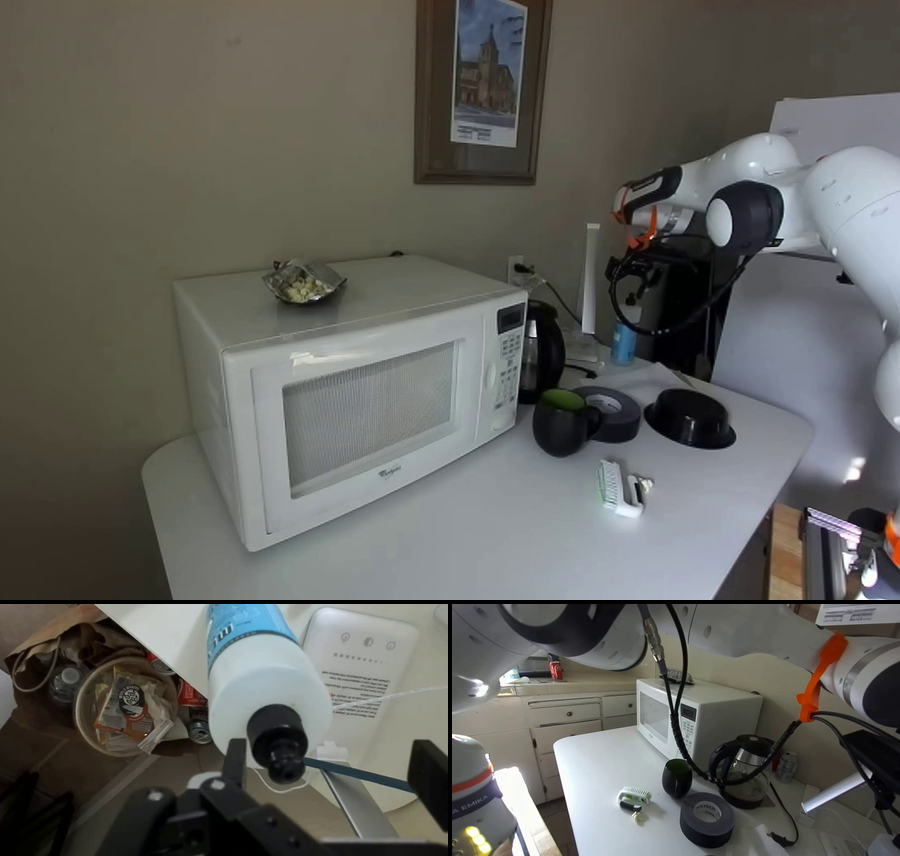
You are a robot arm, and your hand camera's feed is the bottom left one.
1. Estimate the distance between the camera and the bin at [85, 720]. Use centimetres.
~72.1 centimeters
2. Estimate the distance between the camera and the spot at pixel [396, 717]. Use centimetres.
~39.7 centimeters
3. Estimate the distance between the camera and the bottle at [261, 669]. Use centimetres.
~16.8 centimeters
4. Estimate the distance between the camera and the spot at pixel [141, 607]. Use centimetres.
~31.8 centimeters
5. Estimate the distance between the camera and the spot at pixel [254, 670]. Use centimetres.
~16.8 centimeters
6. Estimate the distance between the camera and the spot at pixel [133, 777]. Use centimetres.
~128.7 centimeters
